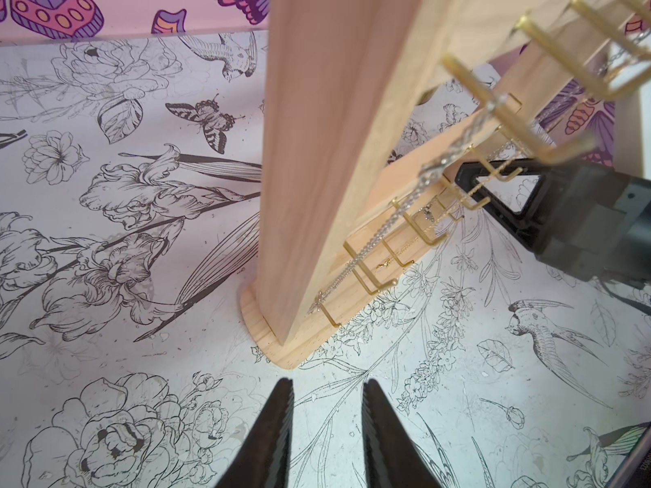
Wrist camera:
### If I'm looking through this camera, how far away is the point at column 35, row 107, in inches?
~12.2 inches

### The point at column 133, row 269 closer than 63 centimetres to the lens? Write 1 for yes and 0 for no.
1

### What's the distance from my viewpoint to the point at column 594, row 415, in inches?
~12.7 inches

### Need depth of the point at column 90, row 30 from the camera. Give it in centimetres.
~37.8 centimetres

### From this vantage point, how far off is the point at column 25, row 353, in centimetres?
~23.0 centimetres

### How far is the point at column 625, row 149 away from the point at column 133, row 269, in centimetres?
~40.3 centimetres

